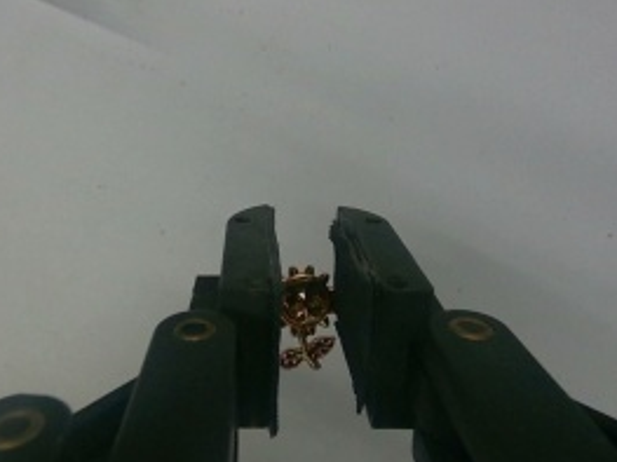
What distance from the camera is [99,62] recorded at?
0.550ft

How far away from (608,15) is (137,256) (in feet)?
0.550

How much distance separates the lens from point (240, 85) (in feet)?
0.541

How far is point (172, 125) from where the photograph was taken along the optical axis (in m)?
0.161

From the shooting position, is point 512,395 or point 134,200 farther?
point 134,200

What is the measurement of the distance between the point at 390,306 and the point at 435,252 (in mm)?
86

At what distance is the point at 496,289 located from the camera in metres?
0.148

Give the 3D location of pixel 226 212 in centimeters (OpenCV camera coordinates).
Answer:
(-2.5, -0.6, 15.4)

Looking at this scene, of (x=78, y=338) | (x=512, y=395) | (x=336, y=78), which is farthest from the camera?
(x=336, y=78)

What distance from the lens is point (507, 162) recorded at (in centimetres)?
15.8

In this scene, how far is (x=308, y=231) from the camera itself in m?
0.152

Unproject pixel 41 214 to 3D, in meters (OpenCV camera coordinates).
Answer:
(-0.085, -0.005, 0.154)

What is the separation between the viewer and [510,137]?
0.525 ft

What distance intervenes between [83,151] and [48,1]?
0.063m

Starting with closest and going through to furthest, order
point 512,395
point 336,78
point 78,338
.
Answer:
point 512,395 < point 78,338 < point 336,78

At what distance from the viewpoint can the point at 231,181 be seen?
156mm

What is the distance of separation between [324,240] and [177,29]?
0.090m

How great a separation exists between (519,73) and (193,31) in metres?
0.107

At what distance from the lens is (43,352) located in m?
0.143

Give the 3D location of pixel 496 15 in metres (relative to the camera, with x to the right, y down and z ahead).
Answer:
(0.061, -0.071, 0.171)

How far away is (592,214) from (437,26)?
0.246ft

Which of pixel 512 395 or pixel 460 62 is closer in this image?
pixel 512 395

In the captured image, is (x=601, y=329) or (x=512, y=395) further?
(x=601, y=329)
